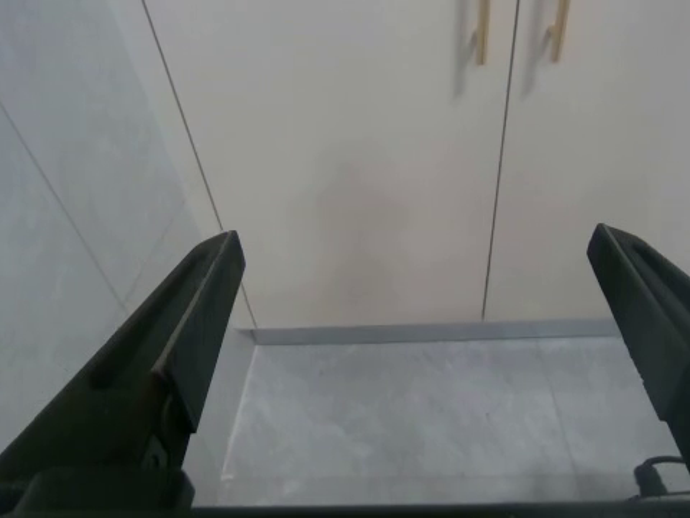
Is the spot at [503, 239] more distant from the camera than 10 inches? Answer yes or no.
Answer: yes
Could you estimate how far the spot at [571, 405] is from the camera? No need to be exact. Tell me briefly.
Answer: From where the picture was taken, the spot at [571, 405] is about 29 inches away.
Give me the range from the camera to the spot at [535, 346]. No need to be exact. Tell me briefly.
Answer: Looking through the camera, the spot at [535, 346] is about 33 inches away.
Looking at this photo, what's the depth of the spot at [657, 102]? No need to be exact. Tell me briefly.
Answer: From the viewpoint of this photo, the spot at [657, 102] is 21 inches away.
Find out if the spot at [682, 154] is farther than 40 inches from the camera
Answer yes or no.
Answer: no
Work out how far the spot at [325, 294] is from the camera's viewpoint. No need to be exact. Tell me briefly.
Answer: The spot at [325, 294] lies at roughly 29 inches from the camera.
